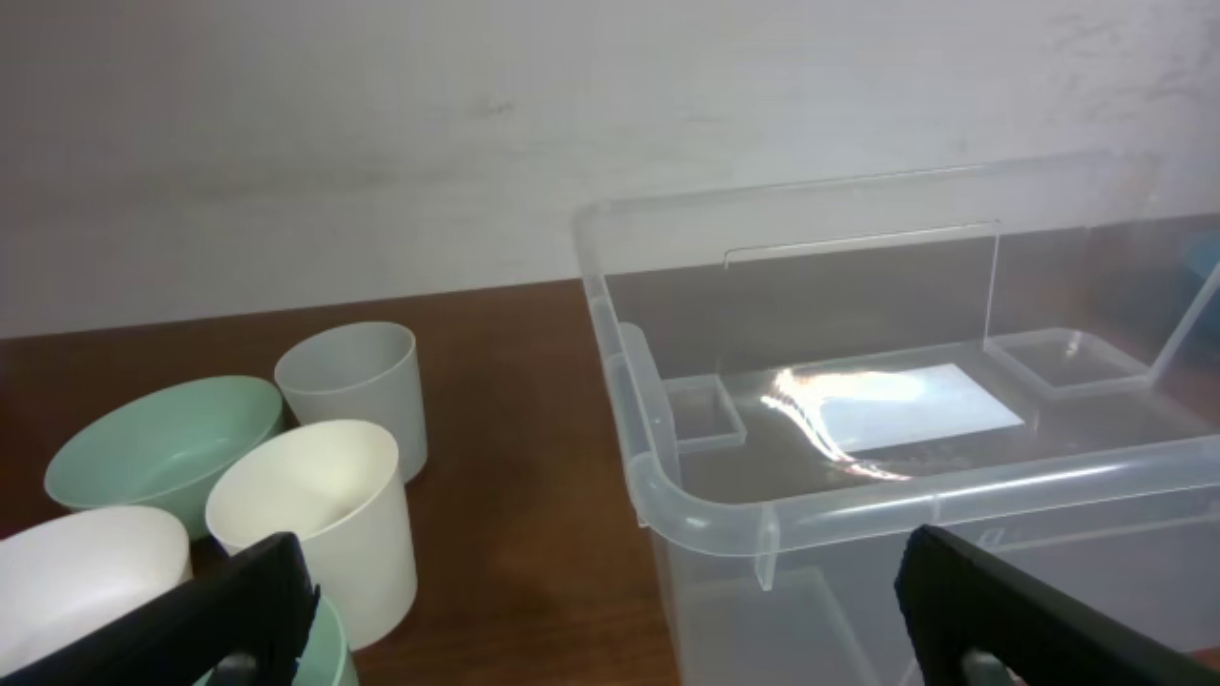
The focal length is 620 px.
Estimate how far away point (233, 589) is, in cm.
7.6
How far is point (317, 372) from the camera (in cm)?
35.8
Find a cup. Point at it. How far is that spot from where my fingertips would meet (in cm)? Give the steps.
Where the fingertips would meet: at (606, 563), depth ≈ 9.5 cm
Cup: at (353, 393), depth ≈ 32.2 cm
Forward = object depth - fingertip depth = 32.2 - 9.5 = 22.7 cm
Right of the fingertips ≈ -13.4 cm
Down from the fingertips ≈ -0.8 cm
Total distance = √(forward² + right² + down²) = √(22.7² + (-13.4)² + (-0.8)²) = 26.4 cm
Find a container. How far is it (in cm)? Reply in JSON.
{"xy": [908, 349], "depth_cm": 45.3}
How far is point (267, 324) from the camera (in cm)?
58.1
